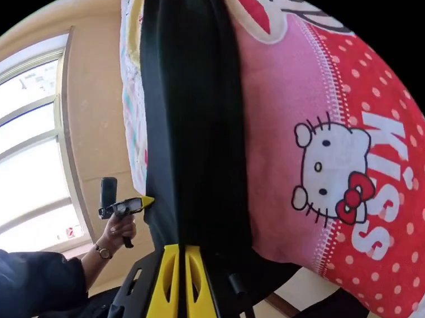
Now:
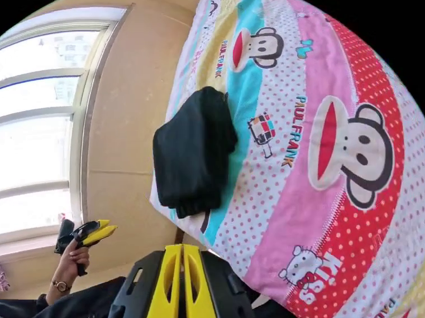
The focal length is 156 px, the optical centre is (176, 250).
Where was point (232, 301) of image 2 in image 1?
on the gripper
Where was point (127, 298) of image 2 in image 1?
on the gripper
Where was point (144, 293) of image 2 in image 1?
on the gripper
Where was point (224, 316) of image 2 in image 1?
on the gripper
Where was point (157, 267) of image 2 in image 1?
on the gripper
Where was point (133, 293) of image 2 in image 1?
on the gripper
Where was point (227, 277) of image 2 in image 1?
on the gripper
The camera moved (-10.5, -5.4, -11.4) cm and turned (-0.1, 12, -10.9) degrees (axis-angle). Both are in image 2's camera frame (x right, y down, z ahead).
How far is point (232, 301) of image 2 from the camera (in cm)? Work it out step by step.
Same point in image 1: it moves with the camera, so can't triangulate
Depth by eye ≈ 7.4 cm
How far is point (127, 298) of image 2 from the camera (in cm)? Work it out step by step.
Same point in image 1: it moves with the camera, so can't triangulate
Depth by eye ≈ 7.7 cm
